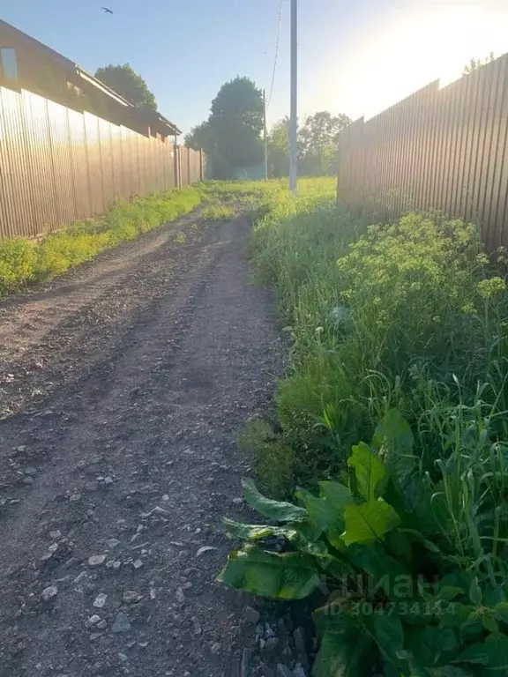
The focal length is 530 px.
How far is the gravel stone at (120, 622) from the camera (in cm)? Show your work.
Edges: (121, 611), (121, 632)
True size ≈ 7.2 cm
Apparent size = 632 - 611 = 21 px
Distance = focal length × true size / apparent size = 530 × 7.2 / 21 = 181.7 cm
